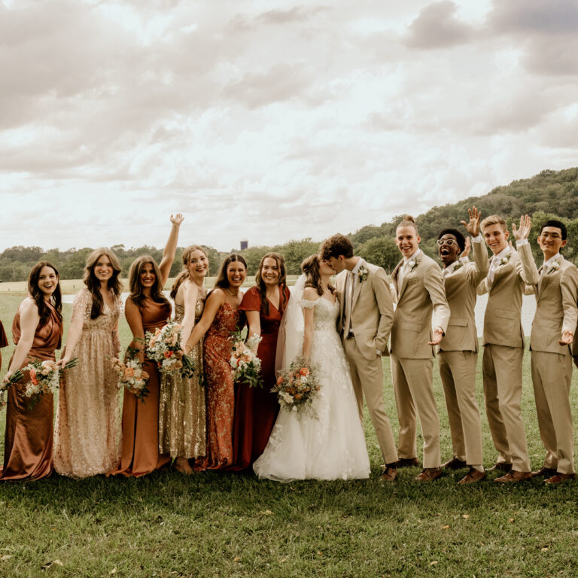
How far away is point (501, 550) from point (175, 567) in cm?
267

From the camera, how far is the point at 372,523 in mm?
5164

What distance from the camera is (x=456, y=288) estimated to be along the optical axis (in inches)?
254

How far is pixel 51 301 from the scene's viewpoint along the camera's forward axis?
22.1 feet

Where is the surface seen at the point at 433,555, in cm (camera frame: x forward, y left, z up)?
(460, -119, -219)

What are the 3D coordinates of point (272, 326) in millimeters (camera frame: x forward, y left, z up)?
(6852, 197, -455)

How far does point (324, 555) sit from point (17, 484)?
12.0 ft

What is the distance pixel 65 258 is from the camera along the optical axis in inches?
1710

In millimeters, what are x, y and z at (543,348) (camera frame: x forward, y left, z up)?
(6078, -2750, -640)

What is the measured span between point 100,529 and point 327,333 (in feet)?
10.3

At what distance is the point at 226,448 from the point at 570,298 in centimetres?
415

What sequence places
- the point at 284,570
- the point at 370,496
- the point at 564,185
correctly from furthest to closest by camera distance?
the point at 564,185, the point at 370,496, the point at 284,570

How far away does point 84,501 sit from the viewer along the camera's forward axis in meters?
5.67

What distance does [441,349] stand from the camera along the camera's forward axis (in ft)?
21.0

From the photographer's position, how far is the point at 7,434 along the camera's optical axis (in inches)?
258

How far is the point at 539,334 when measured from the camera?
6.13 m

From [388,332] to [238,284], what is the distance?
1854 mm

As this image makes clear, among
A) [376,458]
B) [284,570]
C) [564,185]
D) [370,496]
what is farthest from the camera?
[564,185]

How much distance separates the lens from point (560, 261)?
242 inches

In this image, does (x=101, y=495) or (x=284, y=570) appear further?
(x=101, y=495)

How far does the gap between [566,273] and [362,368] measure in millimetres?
2417

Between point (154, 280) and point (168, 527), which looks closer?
point (168, 527)

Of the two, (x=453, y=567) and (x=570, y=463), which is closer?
(x=453, y=567)
